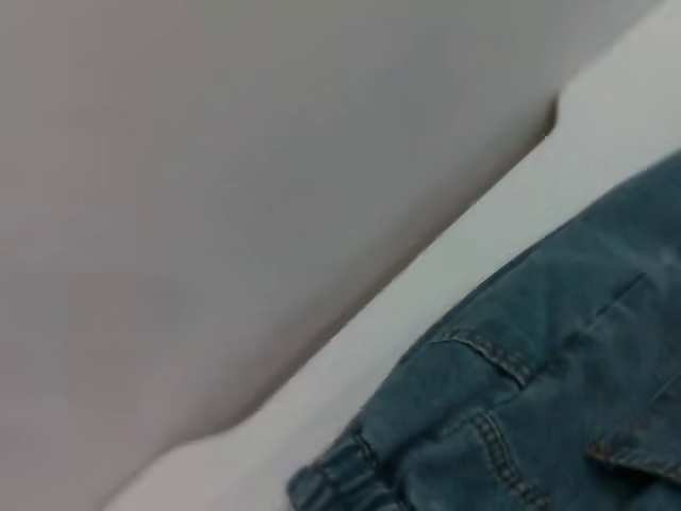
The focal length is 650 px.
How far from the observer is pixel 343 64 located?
0.301 metres

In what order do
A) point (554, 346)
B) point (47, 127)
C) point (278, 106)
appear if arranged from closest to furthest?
point (47, 127) → point (278, 106) → point (554, 346)

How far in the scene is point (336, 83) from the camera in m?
0.305

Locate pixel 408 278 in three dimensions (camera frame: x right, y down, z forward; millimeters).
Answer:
(47, 13, 417)

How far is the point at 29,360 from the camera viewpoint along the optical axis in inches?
11.22

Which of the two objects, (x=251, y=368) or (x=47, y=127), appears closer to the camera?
(x=47, y=127)

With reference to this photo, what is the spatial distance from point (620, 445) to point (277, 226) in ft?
0.665

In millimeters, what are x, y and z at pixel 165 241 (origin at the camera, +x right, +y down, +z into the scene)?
(-77, -7, 295)

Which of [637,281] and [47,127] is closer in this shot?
[47,127]

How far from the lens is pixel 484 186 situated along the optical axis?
0.458 m

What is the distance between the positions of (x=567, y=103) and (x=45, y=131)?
0.388 meters

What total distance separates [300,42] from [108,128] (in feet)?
0.291

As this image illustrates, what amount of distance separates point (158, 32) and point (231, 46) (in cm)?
3.2

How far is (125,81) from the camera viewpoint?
24.1 centimetres

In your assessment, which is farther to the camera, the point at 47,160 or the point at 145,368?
the point at 145,368

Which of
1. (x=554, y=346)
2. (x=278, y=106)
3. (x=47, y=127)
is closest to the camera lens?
(x=47, y=127)

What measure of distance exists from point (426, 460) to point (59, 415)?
0.177 m

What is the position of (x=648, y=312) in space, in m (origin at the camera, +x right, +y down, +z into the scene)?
(0.179, 0.031, 0.374)

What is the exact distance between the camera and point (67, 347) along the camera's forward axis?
0.293 metres

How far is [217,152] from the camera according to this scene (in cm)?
28.5

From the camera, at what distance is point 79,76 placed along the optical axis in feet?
0.755

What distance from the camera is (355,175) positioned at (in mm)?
350

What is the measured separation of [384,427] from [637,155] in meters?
0.291
